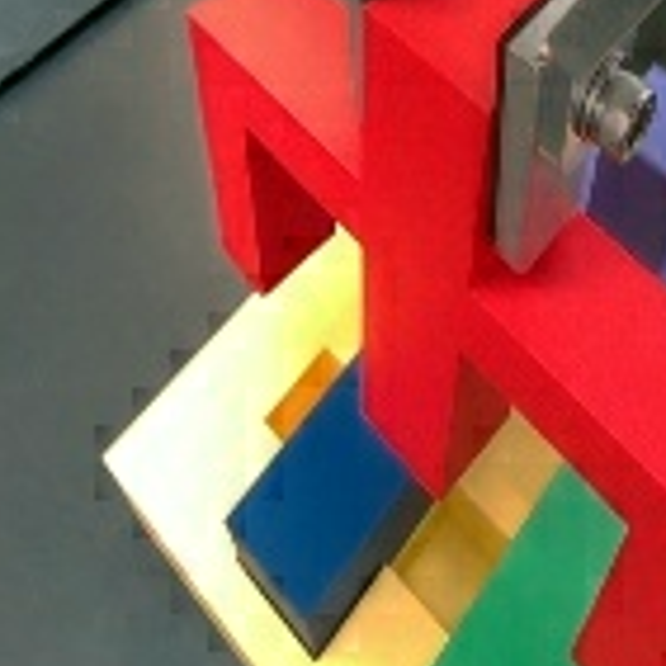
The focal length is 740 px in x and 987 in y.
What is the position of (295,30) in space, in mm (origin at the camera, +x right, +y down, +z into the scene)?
(-9, -56, 183)

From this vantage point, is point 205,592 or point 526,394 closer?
point 526,394

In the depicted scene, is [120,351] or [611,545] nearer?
[611,545]

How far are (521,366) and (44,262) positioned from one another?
12.26 inches

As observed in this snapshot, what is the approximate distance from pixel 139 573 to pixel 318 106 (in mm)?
200

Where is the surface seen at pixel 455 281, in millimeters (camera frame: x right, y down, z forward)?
(25, -8, 146)

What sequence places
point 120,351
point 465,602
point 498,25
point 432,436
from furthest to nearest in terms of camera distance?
1. point 120,351
2. point 465,602
3. point 432,436
4. point 498,25

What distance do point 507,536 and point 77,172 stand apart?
0.933 feet

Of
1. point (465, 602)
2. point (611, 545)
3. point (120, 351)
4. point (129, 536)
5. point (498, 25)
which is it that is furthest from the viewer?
point (120, 351)

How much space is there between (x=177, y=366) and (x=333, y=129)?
20.9 centimetres

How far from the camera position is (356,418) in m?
0.244

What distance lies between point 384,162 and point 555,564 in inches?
4.65

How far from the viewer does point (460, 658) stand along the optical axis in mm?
209

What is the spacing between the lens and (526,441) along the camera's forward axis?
0.863ft

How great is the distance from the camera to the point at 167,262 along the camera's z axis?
0.384 m

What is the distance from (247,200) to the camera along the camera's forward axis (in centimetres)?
21.1

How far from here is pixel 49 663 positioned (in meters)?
0.305

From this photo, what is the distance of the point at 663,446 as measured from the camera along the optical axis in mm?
126

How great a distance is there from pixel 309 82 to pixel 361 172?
0.028m

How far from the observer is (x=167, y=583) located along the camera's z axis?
313 mm

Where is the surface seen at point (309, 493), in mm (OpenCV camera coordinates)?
(-7, 38, 235)

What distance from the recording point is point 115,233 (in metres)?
0.395

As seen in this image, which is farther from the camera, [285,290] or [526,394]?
[285,290]
